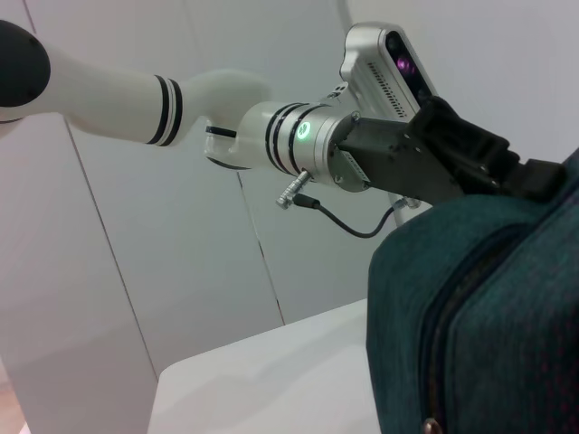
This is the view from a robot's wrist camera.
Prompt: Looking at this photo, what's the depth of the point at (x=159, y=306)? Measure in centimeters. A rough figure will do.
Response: Looks like 148 centimeters.

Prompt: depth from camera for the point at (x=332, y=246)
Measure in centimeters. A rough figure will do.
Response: The depth is 150 centimeters.

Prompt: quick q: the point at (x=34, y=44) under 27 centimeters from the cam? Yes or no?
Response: no

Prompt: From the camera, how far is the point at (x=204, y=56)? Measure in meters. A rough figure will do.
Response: Estimated at 1.43 meters.

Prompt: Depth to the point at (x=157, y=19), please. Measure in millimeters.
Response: Roughly 1414 millimeters from the viewpoint.

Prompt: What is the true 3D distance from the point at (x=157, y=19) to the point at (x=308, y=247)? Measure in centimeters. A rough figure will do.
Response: Just about 71 centimeters.

